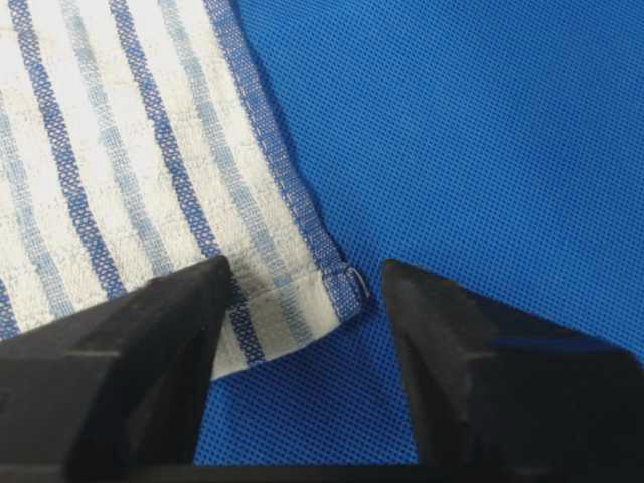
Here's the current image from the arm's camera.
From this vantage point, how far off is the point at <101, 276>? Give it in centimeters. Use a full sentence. The camera sees the point at <101, 276> at a depth of 15.6 cm.
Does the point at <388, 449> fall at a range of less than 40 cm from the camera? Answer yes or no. Yes
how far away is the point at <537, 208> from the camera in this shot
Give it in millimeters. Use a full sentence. The distance between the lens and the point at <537, 208> is 168 mm.
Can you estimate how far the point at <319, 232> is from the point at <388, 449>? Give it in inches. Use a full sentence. The segment joining the point at <388, 449> and the point at <319, 232> has a length of 2.1 in.
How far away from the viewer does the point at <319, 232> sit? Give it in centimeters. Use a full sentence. From the lens, the point at <319, 232> is about 15.5 cm away.
